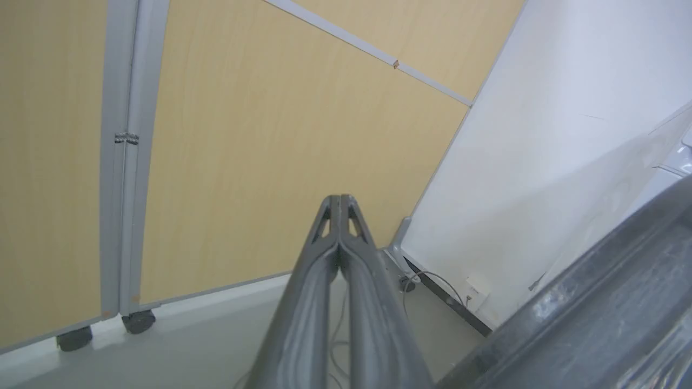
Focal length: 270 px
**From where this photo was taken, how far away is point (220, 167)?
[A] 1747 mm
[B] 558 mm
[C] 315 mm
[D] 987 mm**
B

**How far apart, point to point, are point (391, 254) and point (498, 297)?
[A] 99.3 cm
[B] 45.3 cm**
B

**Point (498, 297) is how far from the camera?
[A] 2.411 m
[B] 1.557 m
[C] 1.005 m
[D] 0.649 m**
C

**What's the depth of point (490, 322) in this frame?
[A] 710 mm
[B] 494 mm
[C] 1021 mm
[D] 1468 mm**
C

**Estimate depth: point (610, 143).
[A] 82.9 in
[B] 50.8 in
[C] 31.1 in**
C

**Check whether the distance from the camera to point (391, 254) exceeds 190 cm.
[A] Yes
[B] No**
B

